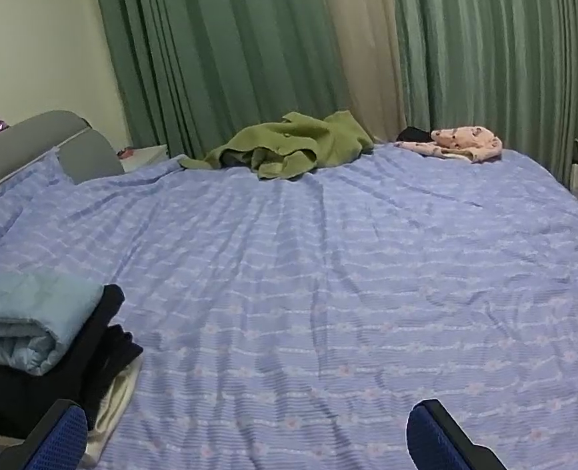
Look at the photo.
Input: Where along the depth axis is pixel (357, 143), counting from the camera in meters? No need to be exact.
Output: 1.5 meters.
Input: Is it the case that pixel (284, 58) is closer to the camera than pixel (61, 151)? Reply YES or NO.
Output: NO.
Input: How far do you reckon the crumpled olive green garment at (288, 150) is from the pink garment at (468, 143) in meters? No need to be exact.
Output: 0.7 meters.
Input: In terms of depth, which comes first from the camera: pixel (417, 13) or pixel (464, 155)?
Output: Pixel (464, 155).
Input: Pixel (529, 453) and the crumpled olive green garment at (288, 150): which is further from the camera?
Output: The crumpled olive green garment at (288, 150).
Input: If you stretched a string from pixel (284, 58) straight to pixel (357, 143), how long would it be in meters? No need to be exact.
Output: 1.1 meters.
